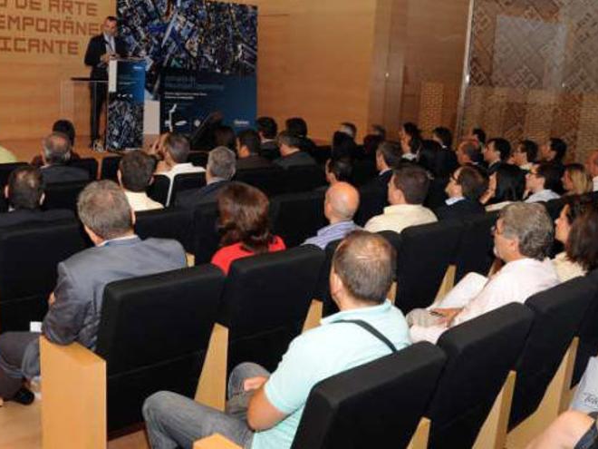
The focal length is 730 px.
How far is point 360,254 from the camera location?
2.25 m

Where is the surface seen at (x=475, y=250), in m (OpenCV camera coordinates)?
(1.06, 0.16, 4.45)

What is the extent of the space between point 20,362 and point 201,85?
825cm

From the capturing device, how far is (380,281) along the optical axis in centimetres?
223

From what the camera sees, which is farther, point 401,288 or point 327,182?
point 327,182

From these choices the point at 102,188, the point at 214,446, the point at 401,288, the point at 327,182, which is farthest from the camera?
the point at 327,182

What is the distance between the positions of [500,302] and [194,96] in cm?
847

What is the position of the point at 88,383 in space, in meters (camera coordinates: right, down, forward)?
(-0.73, 0.55, 2.54)

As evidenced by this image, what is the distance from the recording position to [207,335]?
2.87m

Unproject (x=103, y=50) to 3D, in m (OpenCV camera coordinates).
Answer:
(-2.77, -2.46, 10.37)

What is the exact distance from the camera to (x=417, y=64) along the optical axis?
482 inches

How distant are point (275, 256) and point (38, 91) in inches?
349

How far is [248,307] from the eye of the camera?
2929mm

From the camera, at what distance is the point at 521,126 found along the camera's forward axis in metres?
9.92

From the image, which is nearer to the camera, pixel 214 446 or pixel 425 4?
pixel 214 446

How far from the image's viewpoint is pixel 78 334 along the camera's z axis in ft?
9.10

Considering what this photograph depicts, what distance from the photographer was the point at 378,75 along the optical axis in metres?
11.6

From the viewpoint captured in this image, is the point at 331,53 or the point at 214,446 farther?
the point at 331,53

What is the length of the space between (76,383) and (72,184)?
2.23 meters

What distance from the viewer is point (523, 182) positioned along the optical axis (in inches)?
223

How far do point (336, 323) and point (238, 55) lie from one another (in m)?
10.3

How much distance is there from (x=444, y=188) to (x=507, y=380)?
380cm

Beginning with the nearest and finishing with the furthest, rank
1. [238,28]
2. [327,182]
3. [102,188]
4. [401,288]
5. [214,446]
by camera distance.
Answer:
1. [214,446]
2. [102,188]
3. [401,288]
4. [327,182]
5. [238,28]
